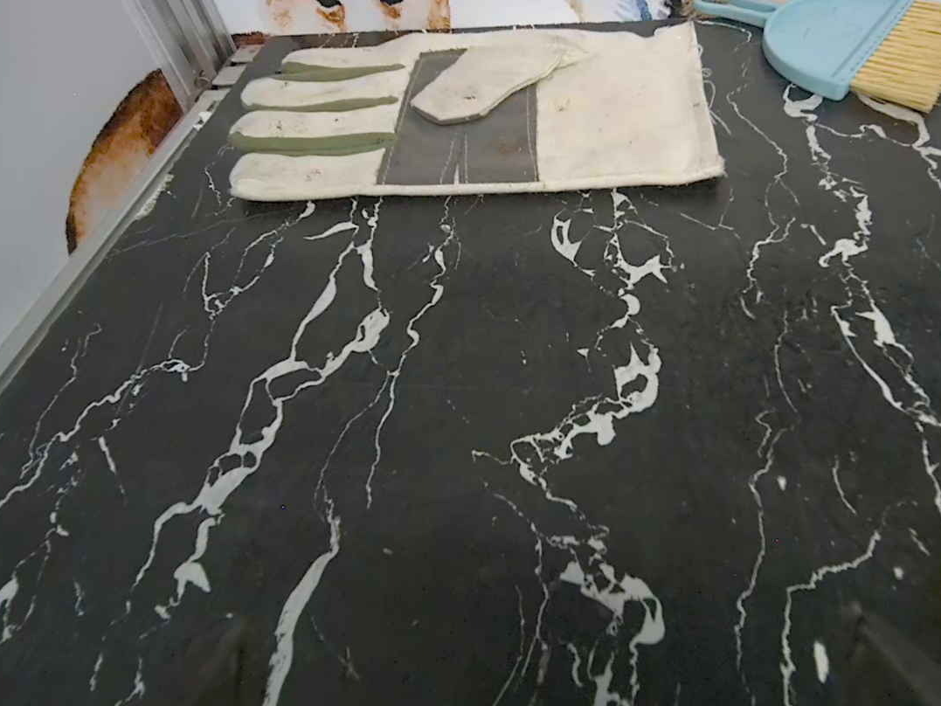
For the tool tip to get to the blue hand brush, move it 17.3 cm to the right, 6.8 cm up and 28.3 cm forward.
